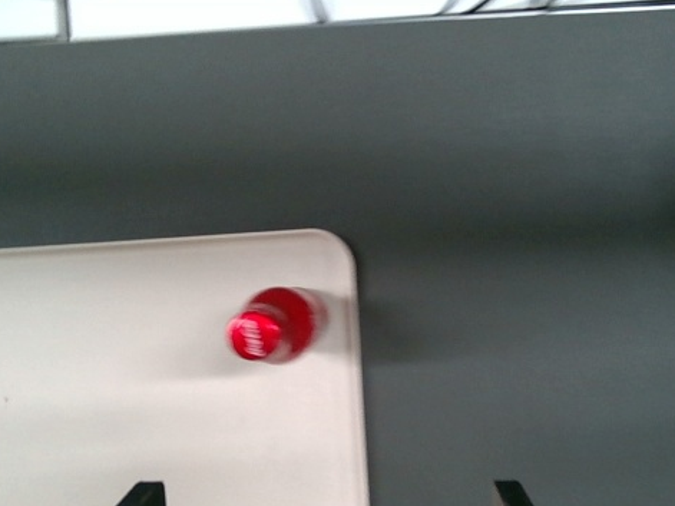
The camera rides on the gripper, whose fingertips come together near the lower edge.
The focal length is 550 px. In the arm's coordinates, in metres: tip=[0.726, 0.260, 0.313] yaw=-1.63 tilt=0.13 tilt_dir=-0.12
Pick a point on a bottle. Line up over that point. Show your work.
Bottle: pixel (283, 318)
Going straight down, the gripper lands at: (346, 365)
Offset right in the image ≈ -0.032 m
Offset up in the image ≈ 0.045 m
Image right, in the arm's axes = (cos(yaw), sin(yaw)) = (cos(-1.63), sin(-1.63)) = (-0.059, -0.998)
Image up, in the arm's axes = (-sin(yaw), cos(yaw)) = (0.998, -0.059)
Move = offset right * image right + offset up * image up = -0.032 * (-0.059, -0.998) + 0.045 * (0.998, -0.059) = (0.047, 0.029) m
Goal = tip + move = (0.726, 0.260) + (0.047, 0.029) = (0.773, 0.289) m
Length of the move = sqrt(0.047^2 + 0.029^2) = 0.055 m
Lined up to begin with (within 0.02 m)? 0.055 >= 0.02, so no
